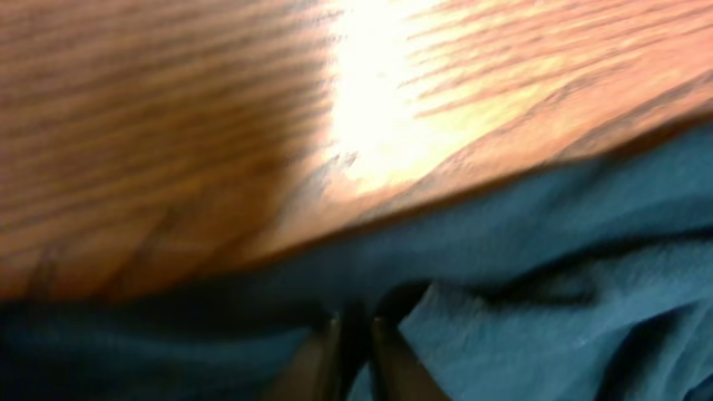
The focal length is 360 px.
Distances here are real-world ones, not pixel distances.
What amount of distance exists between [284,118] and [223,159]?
20mm

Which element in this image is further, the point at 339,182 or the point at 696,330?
the point at 696,330

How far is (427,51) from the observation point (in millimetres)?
102

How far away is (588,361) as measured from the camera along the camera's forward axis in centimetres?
15.0

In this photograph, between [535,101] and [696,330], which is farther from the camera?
[696,330]

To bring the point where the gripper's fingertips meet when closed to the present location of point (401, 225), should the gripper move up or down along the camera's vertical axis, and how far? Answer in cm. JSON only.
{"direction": "up", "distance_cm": 2.6}

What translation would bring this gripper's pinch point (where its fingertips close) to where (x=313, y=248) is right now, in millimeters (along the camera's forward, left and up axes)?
(15, 13, 19)

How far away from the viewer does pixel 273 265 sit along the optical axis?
109 millimetres

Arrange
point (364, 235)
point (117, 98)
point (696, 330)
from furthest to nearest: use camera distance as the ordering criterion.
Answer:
1. point (696, 330)
2. point (364, 235)
3. point (117, 98)

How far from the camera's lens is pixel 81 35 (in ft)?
0.278

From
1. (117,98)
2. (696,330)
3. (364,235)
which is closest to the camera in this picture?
(117,98)

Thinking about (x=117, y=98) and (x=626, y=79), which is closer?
(x=117, y=98)

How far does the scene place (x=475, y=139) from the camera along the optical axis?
11.4 centimetres

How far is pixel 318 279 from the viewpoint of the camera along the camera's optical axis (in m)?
0.112

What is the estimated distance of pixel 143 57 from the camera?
0.291ft

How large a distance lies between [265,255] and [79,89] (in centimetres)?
6.3

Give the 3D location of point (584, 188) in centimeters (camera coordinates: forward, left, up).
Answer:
(12.0, -7.6, 0.4)

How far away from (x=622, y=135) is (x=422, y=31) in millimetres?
81

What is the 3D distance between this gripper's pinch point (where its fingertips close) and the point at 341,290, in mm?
21

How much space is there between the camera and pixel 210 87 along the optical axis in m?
0.094

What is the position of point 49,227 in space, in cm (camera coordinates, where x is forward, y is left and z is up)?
(9.6, 8.2, -0.7)

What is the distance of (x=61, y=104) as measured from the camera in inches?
3.47

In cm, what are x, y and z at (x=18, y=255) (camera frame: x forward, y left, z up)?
(9.6, 9.1, -1.5)

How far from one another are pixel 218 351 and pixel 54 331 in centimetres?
4.4

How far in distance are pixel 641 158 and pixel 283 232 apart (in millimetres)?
122

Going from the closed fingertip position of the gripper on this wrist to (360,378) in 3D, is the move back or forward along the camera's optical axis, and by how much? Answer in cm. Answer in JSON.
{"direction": "forward", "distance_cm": 2.2}
